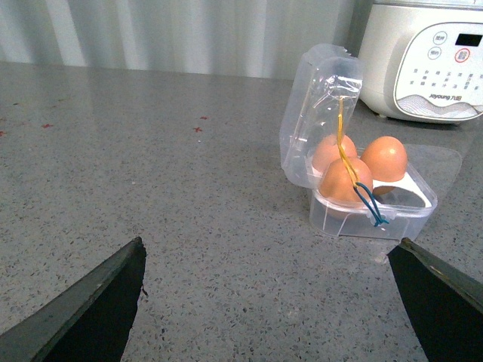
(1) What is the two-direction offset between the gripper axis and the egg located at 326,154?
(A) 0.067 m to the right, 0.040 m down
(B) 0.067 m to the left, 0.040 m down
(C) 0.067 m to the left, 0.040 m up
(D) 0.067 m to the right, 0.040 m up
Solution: A
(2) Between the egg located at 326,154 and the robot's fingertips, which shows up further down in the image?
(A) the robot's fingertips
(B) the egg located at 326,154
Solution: A
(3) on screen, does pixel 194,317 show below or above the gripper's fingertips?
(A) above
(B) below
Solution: B
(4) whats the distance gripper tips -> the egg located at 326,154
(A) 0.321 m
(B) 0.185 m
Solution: B
